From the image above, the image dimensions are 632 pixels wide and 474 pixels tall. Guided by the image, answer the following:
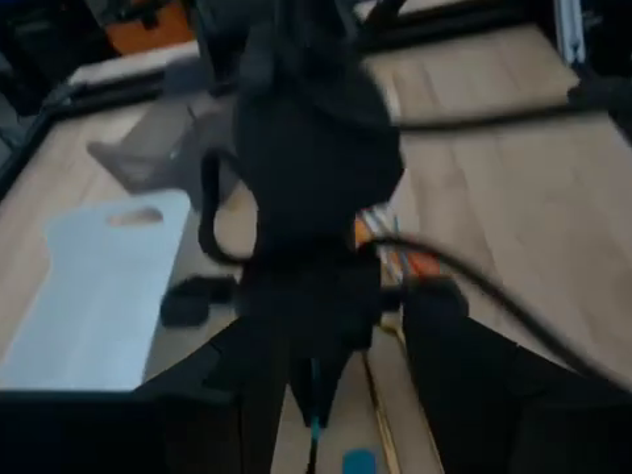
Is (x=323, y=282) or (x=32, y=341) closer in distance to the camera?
(x=323, y=282)

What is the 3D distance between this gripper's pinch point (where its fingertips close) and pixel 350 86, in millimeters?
88

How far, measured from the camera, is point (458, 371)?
0.08m

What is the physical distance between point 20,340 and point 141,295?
0.324ft

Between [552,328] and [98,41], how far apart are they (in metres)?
3.07

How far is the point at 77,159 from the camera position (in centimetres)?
58.6

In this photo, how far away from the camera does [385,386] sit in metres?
0.29

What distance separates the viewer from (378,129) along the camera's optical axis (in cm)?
15.5

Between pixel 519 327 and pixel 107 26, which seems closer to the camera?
pixel 519 327

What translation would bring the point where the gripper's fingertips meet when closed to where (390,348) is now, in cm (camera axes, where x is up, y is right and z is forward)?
(-6.2, 4.4, 20.3)

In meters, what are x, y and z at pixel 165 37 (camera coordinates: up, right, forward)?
(1.108, -0.839, 2.364)

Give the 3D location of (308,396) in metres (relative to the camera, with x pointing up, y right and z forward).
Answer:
(-0.103, -0.005, 0.274)

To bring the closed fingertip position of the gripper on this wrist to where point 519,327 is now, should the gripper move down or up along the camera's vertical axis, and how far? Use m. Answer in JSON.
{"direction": "down", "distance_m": 0.044}

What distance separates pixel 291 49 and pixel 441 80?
42.3 cm

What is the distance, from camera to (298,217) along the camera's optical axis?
165mm

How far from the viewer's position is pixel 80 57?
2587 mm

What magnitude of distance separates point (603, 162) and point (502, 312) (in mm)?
190

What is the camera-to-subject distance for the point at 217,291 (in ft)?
0.83

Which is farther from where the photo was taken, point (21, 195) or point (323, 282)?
point (21, 195)

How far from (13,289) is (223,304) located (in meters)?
0.32

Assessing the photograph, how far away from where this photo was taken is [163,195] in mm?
362

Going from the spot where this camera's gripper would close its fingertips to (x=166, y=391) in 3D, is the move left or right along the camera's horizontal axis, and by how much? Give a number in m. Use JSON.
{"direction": "left", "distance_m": 0.031}

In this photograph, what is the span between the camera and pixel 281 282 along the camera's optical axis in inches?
7.61

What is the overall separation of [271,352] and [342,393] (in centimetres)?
23.9

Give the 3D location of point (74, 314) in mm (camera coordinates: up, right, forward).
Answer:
(-71, -221, 387)

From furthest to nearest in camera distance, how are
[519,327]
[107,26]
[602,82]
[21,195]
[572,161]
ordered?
[107,26] > [21,195] > [602,82] > [572,161] > [519,327]

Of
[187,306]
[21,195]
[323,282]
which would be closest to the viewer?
[323,282]
